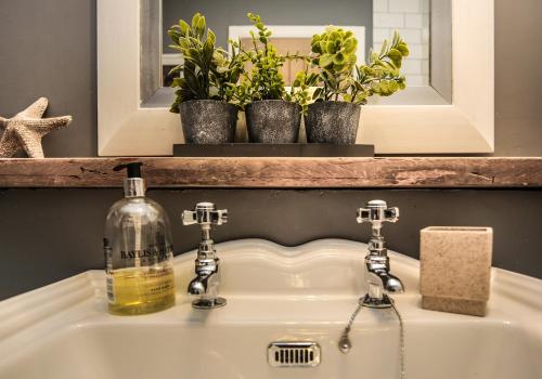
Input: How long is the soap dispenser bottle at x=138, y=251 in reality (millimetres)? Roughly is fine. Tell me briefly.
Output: close to 201 mm
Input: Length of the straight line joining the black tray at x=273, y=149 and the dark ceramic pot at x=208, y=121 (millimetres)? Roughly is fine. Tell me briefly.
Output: Straight line: 106 mm.
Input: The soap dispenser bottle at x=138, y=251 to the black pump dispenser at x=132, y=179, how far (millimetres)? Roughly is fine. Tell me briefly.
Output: Roughly 97 mm in a straight line.
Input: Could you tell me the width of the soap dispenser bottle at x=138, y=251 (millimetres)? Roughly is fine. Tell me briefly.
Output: roughly 90 mm
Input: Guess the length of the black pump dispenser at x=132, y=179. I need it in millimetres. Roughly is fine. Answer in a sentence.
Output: I'd guess 45 mm.
